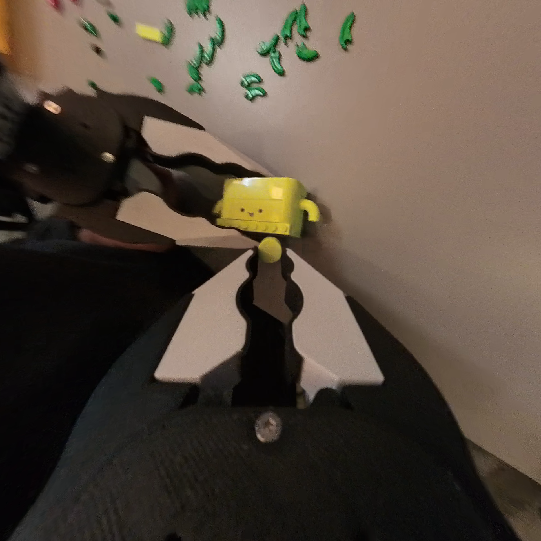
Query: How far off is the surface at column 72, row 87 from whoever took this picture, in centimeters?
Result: Roughly 28.4 centimeters from the viewpoint.
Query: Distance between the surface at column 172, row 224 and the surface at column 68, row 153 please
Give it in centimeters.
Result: I get 7.3 centimeters.
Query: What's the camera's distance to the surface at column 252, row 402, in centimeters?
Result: 20.9 centimeters, roughly.
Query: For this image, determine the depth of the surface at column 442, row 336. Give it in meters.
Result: 0.173 meters.
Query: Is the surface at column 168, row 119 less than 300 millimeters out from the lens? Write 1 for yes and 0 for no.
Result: 1
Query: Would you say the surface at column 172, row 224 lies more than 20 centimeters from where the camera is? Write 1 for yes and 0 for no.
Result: 0
